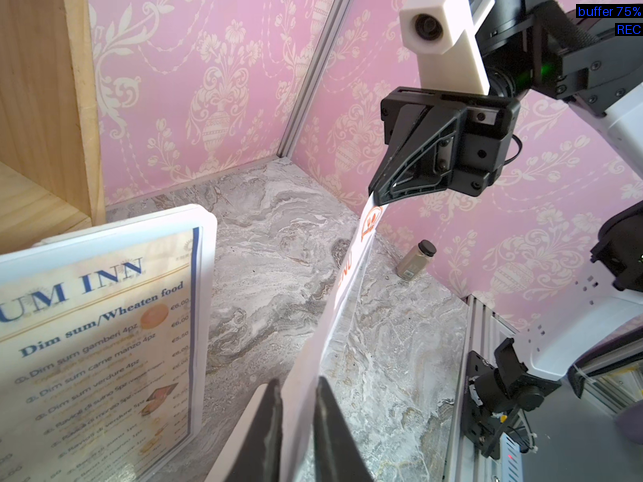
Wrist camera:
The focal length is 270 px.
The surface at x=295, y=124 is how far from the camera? around 0.875m
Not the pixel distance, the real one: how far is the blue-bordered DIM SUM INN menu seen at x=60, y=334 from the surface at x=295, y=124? around 0.849m
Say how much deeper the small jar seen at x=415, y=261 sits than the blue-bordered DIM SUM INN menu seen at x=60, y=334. around 0.579m
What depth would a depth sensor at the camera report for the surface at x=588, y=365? around 0.760m
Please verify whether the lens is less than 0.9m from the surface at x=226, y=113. yes
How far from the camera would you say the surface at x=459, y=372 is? around 0.614m
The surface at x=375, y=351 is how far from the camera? around 0.545m
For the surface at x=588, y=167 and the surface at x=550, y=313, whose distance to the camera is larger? the surface at x=588, y=167
